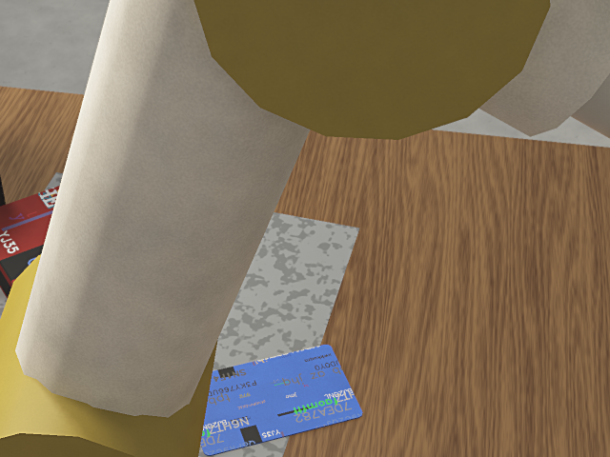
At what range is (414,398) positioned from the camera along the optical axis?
0.633 m

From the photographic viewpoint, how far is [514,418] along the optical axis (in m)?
0.624

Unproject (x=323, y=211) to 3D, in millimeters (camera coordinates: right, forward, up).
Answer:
(12, 745, 10)

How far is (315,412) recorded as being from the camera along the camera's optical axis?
0.623 metres

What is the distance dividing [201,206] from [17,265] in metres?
0.348

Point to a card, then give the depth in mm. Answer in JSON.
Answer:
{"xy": [276, 399], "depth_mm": 629}

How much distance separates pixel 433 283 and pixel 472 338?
0.048 m

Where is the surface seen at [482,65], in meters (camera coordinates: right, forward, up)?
(0.044, 0.298, 0.041)

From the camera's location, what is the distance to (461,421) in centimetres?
62.2

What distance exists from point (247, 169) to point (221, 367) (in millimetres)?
327

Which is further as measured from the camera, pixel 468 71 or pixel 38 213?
pixel 38 213

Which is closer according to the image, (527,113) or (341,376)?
(527,113)

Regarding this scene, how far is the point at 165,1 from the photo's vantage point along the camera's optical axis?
301mm

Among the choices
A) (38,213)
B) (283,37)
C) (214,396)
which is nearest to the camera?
(283,37)

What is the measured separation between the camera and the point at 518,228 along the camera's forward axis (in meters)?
0.737

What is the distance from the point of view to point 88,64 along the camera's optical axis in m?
2.528

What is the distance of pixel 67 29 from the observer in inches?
103.54

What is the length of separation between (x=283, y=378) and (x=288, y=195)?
15.4cm
